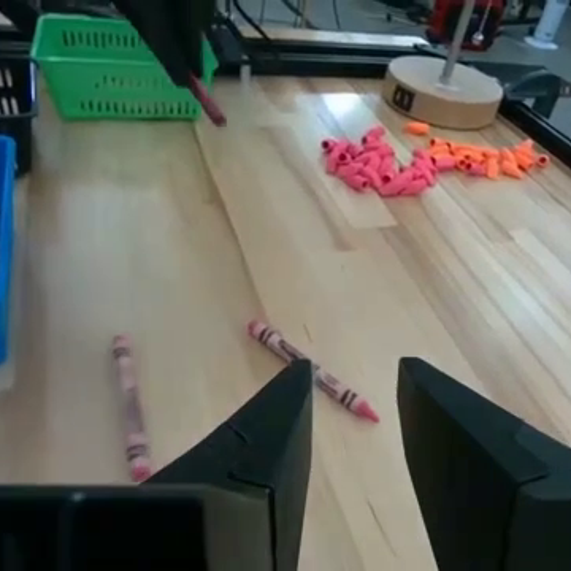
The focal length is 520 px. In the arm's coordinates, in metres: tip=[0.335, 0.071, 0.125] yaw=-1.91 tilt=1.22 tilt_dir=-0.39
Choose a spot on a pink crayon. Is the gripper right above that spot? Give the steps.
Pink crayon: at (137, 444)
Where the gripper would land: below the image
Error right in the image: about -0.075 m
Error up in the image: about 0.065 m
Image right, in the arm's axes = (cos(yaw), sin(yaw)) = (cos(-1.91), sin(-1.91)) = (-0.333, -0.943)
Image up, in the arm's axes = (-sin(yaw), cos(yaw)) = (0.943, -0.333)
Move = error right * image right + error up * image up = -0.075 * (-0.333, -0.943) + 0.065 * (0.943, -0.333) = (0.086, 0.049) m
Target = tip + move = (0.335, 0.071) + (0.086, 0.049) = (0.421, 0.120) m
Length of the move = sqrt(0.086^2 + 0.049^2) = 0.099 m
Lined up (within 0.02 m)? 0.099 >= 0.02, so no
